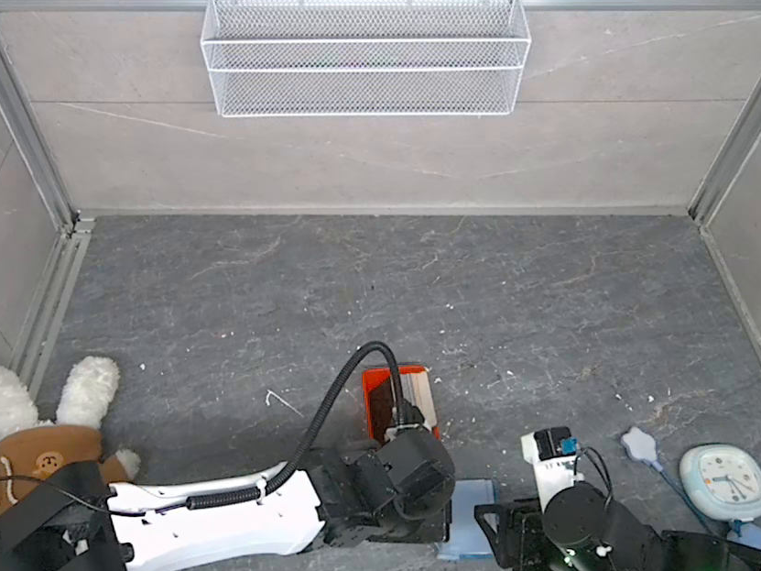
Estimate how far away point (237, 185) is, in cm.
122.5
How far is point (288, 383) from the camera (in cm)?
100.8
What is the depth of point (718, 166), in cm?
118.2
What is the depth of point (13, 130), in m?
1.082
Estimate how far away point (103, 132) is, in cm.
113.6
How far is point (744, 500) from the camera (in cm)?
86.7
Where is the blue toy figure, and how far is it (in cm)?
(639, 445), 93.1 cm
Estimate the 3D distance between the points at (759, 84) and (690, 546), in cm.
81.0
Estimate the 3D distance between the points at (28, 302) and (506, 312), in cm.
83.0
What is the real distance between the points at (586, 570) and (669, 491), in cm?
39.0
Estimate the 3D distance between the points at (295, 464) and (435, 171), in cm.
74.1
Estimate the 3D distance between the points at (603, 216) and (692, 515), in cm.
55.0
